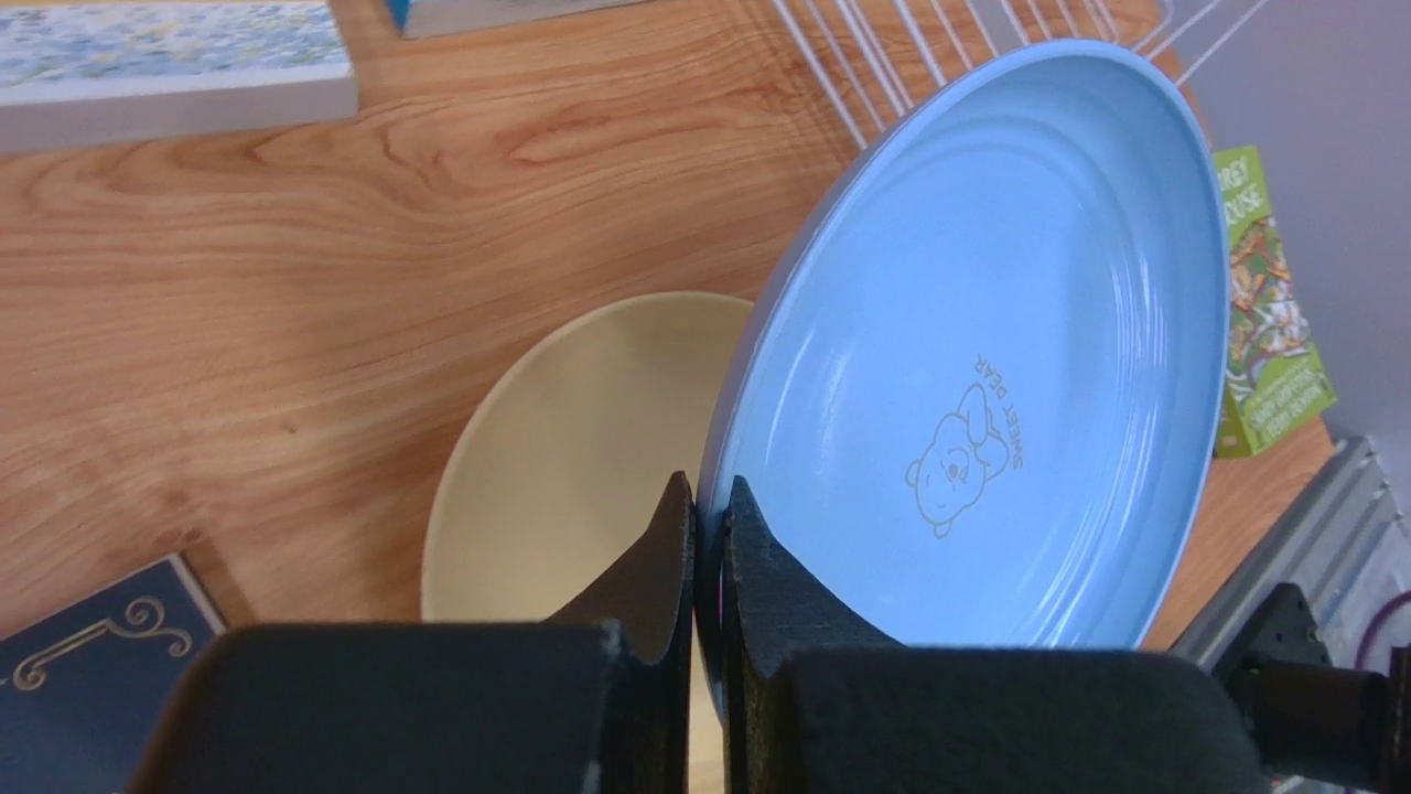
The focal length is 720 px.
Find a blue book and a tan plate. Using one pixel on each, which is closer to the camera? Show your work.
Blue book: pixel (95, 663), depth: about 16.9 cm
Tan plate: pixel (590, 422), depth: about 25.6 cm
Comparison: 16.9 < 25.6
Closer: blue book
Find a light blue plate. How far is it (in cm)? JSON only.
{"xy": [967, 409], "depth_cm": 18.9}
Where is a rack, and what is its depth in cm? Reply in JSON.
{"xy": [889, 47], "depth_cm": 38.5}
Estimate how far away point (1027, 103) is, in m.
0.161
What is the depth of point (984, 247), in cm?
17.6
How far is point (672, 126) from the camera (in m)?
0.307
